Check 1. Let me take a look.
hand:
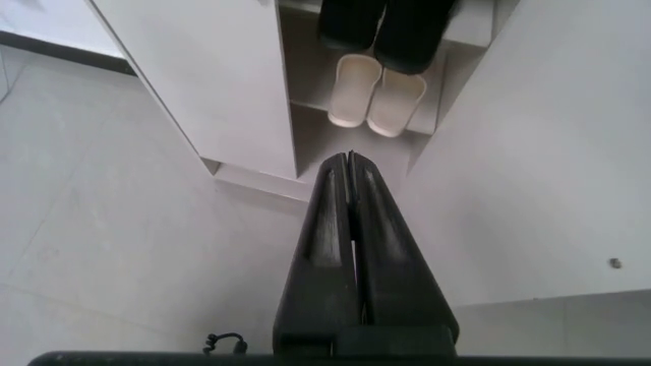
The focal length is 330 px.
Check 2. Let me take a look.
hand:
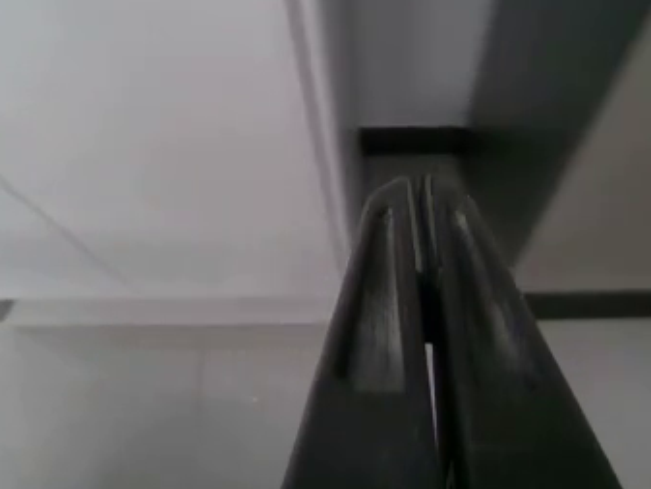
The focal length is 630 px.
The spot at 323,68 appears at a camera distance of 0.454 meters.
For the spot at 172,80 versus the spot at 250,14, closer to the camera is the spot at 250,14.
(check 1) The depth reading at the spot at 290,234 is 0.949 meters.
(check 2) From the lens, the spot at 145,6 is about 0.398 meters away.
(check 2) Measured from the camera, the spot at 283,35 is 0.418 meters away.
